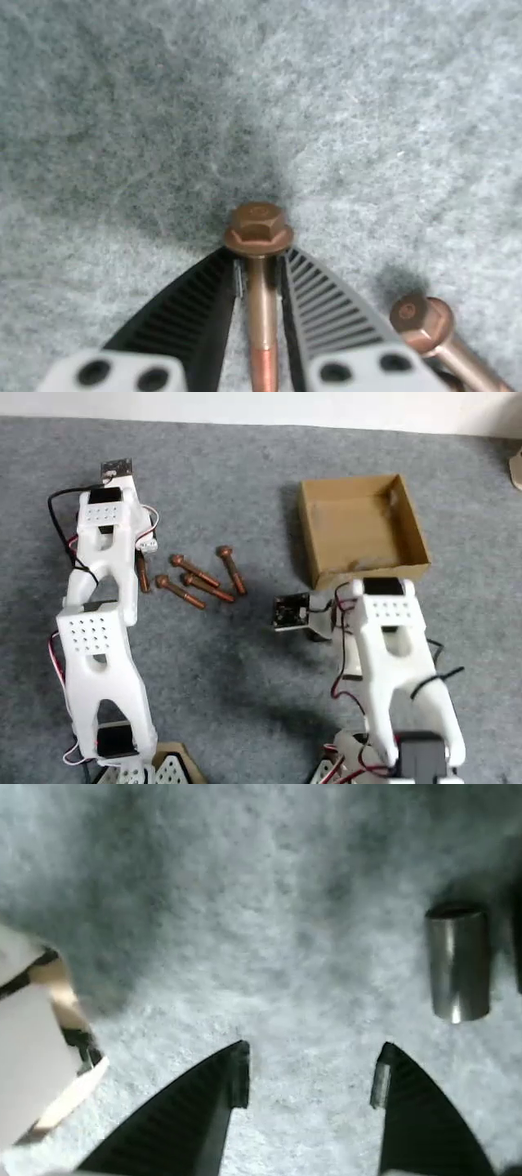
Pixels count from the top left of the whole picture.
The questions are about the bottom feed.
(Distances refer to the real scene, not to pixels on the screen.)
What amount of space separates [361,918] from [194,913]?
59 mm

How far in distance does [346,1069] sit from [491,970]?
6.5 centimetres

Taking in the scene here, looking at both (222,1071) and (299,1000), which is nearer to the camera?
(222,1071)

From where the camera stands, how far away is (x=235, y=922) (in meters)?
0.149

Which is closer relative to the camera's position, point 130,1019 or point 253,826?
point 253,826

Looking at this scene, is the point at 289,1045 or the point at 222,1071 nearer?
the point at 222,1071

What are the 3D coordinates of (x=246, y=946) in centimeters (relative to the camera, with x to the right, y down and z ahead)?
(-0.5, -1.2, 15.2)

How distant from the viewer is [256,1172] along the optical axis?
203 millimetres

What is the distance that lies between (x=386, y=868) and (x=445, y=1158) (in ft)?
0.285

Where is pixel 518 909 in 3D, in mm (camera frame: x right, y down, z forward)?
(79, -21, 125)

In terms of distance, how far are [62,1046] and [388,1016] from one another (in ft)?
0.441

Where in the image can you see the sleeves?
(458, 963)

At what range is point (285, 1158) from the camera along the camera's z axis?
7.70 inches

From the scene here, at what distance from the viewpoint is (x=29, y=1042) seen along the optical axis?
162 millimetres

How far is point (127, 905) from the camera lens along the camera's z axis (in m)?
0.154

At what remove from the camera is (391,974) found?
14.6 centimetres

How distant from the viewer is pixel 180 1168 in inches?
3.26

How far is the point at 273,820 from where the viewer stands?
0.434 ft
